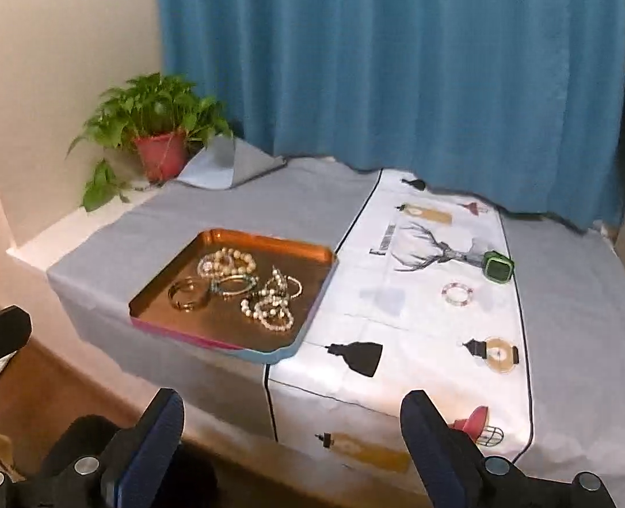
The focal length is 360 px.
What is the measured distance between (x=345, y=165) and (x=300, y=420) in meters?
0.739

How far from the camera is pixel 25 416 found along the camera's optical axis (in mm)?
758

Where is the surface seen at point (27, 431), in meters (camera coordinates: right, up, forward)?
(-0.868, -0.513, 0.716)

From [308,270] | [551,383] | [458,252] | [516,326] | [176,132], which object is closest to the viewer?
[551,383]

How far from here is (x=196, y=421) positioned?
693 mm

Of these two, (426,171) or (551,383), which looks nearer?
(551,383)

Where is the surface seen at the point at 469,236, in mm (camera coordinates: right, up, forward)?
(321, 42, 678)

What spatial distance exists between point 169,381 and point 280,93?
2.467ft

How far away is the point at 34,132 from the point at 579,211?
4.399 ft

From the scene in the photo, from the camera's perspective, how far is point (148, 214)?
0.745 meters

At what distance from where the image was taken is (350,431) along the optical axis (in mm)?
392

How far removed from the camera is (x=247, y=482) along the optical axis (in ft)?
2.319

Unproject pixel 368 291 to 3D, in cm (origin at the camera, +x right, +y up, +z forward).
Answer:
(8.2, -5.5, 51.7)

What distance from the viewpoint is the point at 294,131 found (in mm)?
948

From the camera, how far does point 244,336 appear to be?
435 mm

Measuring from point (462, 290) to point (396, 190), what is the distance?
39.9 centimetres

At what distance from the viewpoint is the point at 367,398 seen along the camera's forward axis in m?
0.363

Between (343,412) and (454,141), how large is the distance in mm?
665

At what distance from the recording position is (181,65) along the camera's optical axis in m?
0.957

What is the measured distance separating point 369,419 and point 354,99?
0.757m

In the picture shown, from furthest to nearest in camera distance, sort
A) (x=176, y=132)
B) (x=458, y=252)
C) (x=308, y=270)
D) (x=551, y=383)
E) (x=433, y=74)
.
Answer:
(x=176, y=132), (x=433, y=74), (x=458, y=252), (x=308, y=270), (x=551, y=383)

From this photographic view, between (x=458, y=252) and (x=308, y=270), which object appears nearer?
(x=308, y=270)

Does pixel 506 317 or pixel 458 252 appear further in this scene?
pixel 458 252
